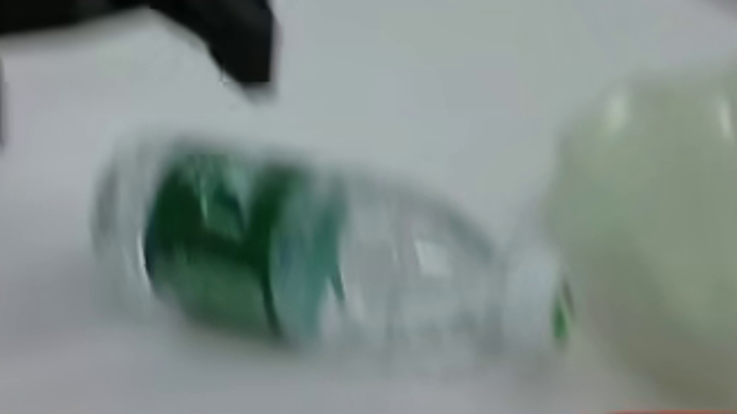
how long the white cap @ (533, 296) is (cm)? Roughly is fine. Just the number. 3
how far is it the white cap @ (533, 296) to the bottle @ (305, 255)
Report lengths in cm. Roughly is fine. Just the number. 8
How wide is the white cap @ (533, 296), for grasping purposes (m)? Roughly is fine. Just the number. 0.02
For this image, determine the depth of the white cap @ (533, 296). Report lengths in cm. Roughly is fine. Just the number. 45
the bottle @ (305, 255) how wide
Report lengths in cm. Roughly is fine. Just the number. 6
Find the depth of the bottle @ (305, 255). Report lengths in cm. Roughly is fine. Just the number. 47
